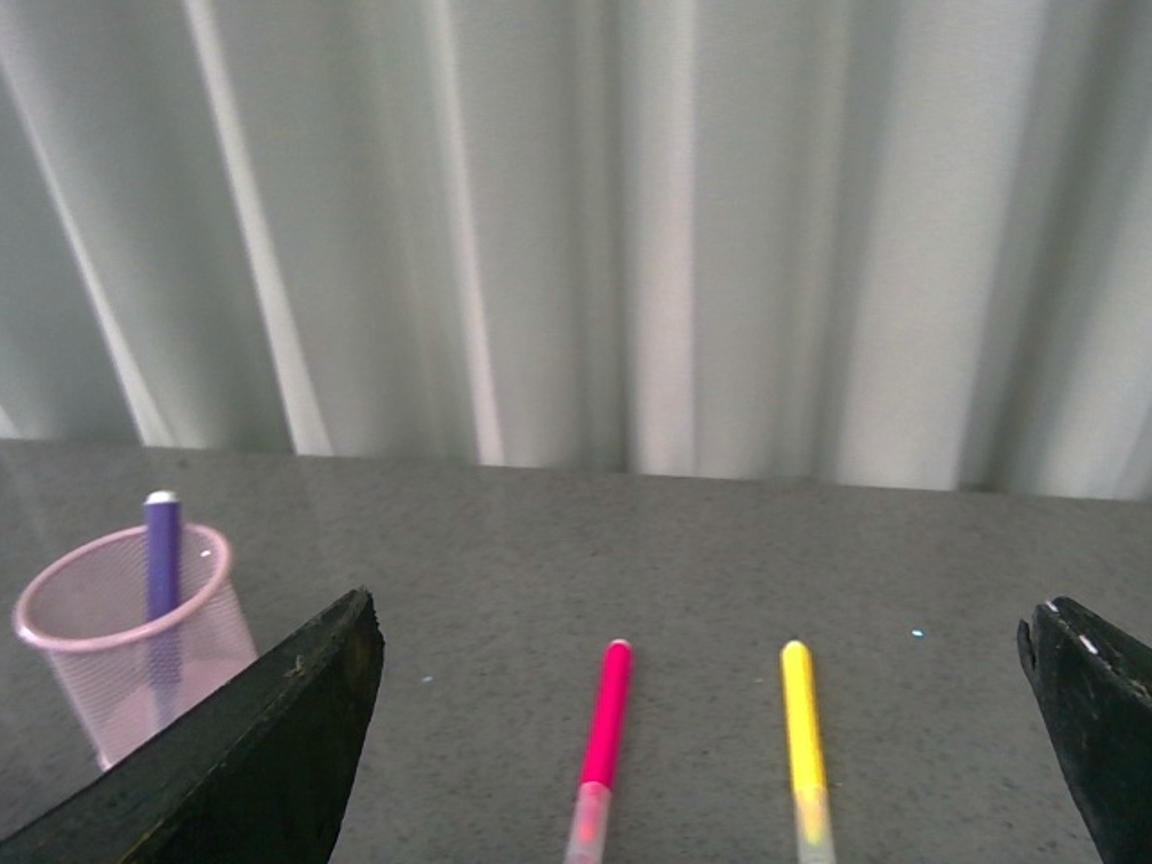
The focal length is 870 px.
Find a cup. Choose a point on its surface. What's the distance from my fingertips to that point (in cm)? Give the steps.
Where the fingertips would meet: at (696, 626), depth ≈ 10.0 cm
Cup: at (135, 657), depth ≈ 35.1 cm
Forward = object depth - fingertip depth = 35.1 - 10.0 = 25.1 cm
Right of the fingertips ≈ -21.5 cm
Down from the fingertips ≈ 7.2 cm
Total distance = √(forward² + right² + down²) = √(25.1² + (-21.5)² + 7.2²) = 33.8 cm
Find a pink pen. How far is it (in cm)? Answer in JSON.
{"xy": [602, 728], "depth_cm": 41.7}
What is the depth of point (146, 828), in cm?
6.1
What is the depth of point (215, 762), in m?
0.068
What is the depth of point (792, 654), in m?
0.456
